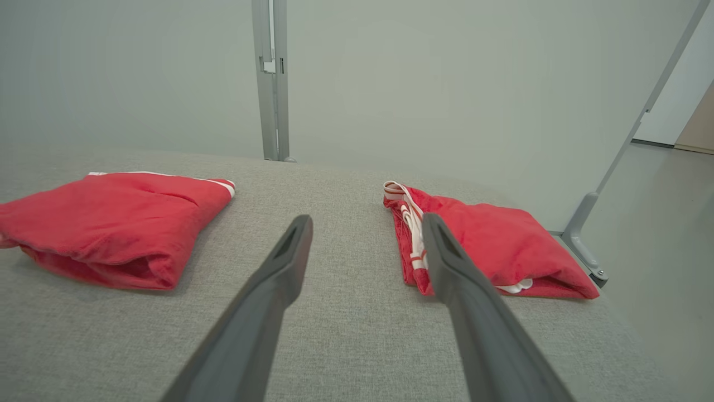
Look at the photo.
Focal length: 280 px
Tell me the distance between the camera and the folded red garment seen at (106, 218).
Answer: 21.3 centimeters
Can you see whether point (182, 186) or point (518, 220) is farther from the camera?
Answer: Point (518, 220)
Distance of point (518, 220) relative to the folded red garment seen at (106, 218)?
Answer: 42.1 centimeters
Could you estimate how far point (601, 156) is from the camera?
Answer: 78.2 centimeters
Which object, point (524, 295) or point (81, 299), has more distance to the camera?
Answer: Point (524, 295)
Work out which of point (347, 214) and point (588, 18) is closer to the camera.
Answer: Point (347, 214)
